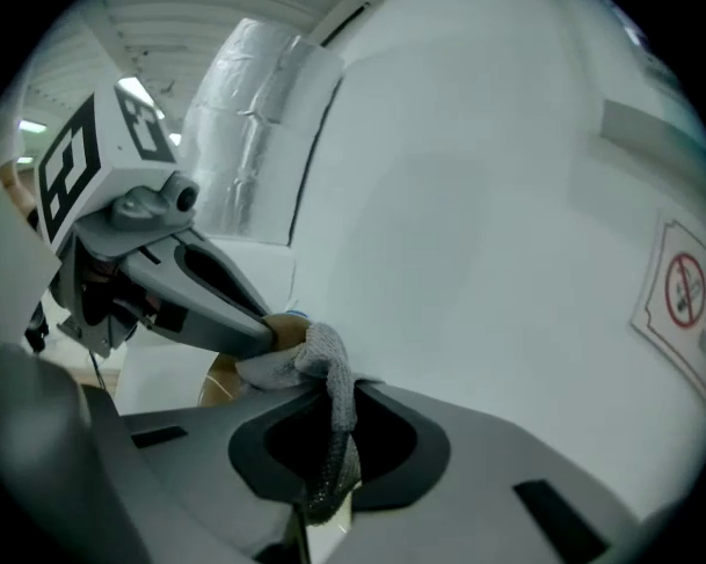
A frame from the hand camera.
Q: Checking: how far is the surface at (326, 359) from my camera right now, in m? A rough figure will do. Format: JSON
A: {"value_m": 0.09}
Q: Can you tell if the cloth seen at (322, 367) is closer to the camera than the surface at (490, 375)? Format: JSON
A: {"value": true}
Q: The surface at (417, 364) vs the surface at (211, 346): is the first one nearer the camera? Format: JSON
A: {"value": false}
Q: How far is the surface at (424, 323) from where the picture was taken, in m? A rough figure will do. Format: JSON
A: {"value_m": 0.21}
